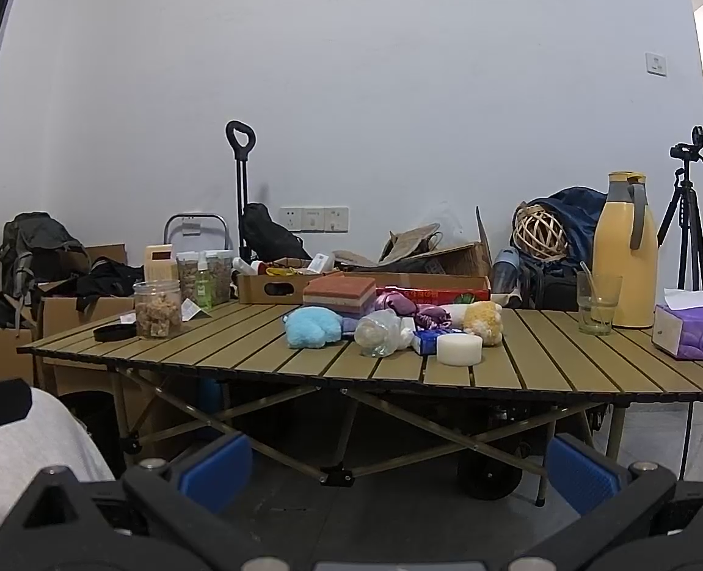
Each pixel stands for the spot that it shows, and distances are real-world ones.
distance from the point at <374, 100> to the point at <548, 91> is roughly 24.5 in
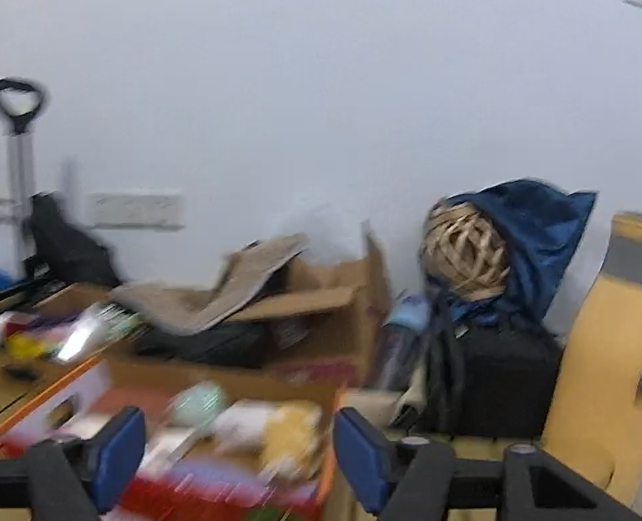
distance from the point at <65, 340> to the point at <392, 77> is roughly 34.4 in
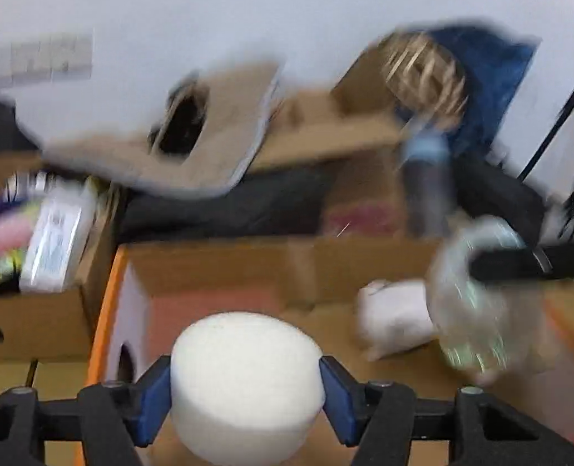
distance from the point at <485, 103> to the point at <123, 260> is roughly 29.4 in
